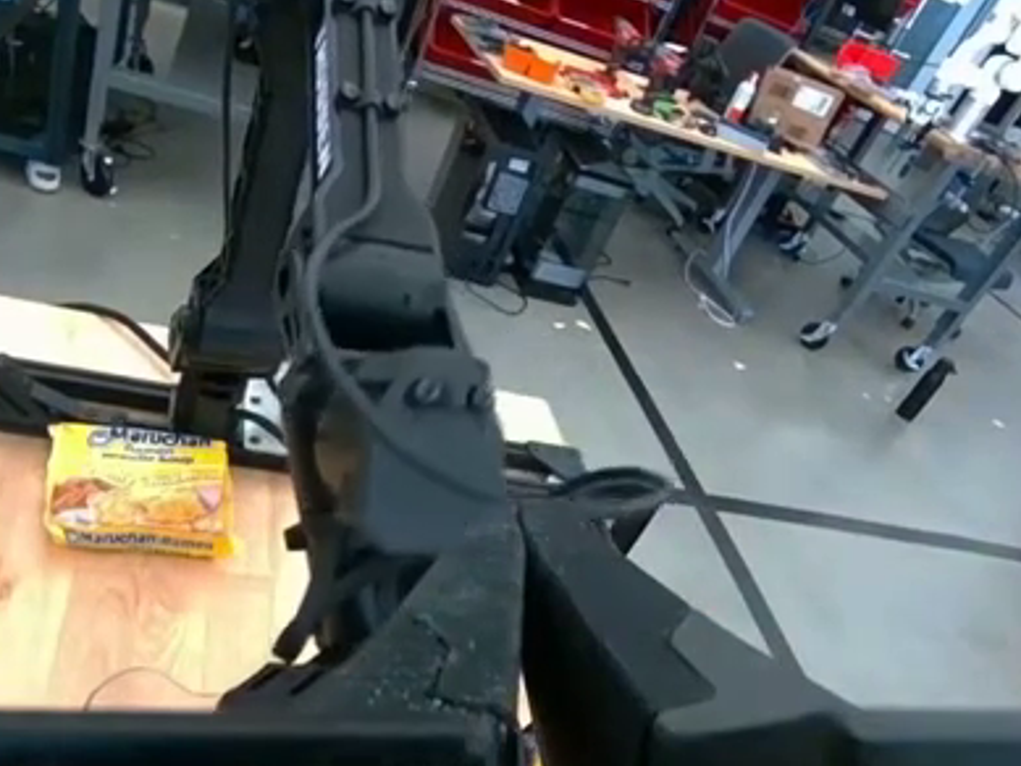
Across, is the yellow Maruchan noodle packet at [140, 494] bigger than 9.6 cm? Yes.
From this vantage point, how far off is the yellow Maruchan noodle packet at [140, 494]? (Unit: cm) The depth is 63.5 cm.
